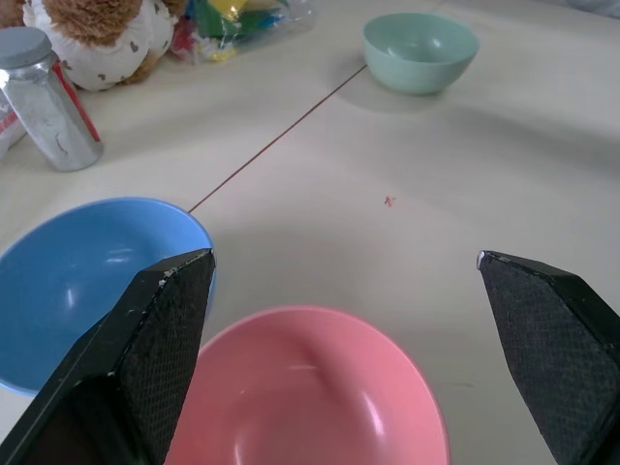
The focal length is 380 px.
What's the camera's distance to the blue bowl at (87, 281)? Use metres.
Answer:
around 0.249 m
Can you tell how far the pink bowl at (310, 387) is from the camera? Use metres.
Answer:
around 0.218 m
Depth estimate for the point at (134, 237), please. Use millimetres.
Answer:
around 255 mm
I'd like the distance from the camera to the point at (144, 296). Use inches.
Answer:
around 2.7 in
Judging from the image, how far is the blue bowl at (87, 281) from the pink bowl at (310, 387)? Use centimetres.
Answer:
around 15.9 cm
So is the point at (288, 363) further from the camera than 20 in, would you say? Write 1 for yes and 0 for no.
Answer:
0
